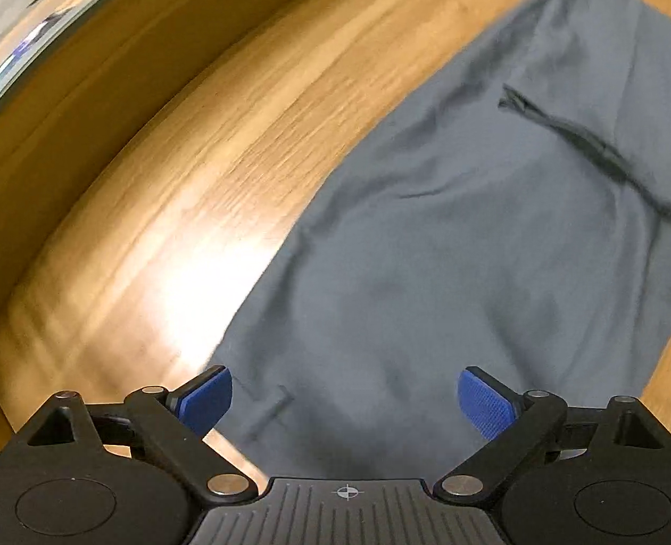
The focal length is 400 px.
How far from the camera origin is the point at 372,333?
0.238 meters

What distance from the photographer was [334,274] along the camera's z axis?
25.0 centimetres

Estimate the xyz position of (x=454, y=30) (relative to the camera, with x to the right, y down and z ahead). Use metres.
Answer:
(0.113, -0.233, 0.322)

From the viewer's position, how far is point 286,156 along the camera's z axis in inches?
11.52

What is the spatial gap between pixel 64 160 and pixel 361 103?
26.0cm

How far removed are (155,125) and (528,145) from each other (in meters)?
0.322

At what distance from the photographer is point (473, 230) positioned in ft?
0.859

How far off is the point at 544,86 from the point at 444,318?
0.758 feet

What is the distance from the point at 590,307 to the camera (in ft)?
0.780

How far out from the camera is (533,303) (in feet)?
0.801

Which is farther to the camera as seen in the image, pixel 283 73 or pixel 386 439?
pixel 283 73

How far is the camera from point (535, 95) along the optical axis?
0.284 m

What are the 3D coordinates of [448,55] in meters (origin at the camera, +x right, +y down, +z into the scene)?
(0.101, -0.196, 0.312)

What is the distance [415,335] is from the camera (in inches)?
9.42

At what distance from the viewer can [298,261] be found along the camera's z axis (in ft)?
0.835

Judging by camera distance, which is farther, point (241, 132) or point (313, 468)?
point (241, 132)

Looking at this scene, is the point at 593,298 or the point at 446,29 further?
the point at 446,29

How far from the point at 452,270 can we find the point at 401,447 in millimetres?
117

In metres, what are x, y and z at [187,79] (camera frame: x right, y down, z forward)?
(-0.141, -0.182, 0.328)

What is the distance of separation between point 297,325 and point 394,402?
74 mm

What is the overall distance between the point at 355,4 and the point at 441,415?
1.256 ft
